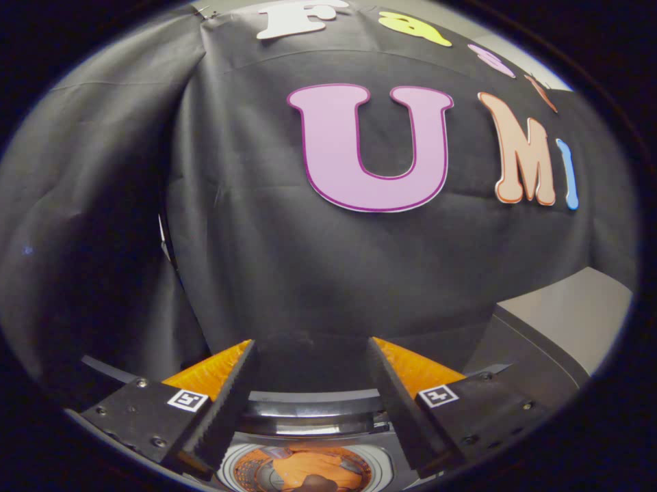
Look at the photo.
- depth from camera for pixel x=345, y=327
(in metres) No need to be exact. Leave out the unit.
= 0.38
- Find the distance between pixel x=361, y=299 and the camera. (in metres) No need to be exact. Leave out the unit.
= 0.37
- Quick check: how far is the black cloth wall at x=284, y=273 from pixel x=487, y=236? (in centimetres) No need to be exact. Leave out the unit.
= 37
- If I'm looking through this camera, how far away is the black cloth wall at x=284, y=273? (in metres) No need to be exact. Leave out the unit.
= 0.36
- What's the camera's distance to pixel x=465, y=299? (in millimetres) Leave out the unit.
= 362
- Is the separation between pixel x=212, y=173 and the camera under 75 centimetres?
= Yes.
